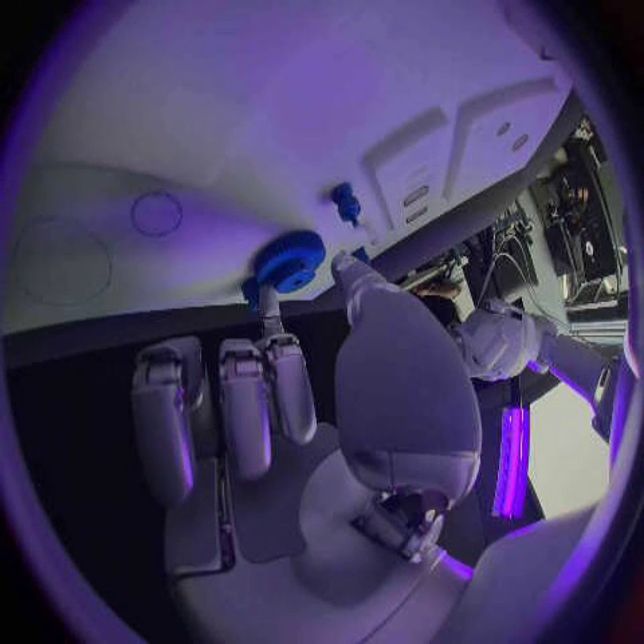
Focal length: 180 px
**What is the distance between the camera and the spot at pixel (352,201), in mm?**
97 millimeters.

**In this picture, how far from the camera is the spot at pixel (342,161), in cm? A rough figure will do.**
8 centimeters.

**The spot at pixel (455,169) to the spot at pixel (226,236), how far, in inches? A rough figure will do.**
7 inches.

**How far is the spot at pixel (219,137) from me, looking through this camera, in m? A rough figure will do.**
0.04 meters.

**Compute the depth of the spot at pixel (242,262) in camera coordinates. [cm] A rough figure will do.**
12 centimeters.

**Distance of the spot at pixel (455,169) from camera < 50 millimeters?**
No.

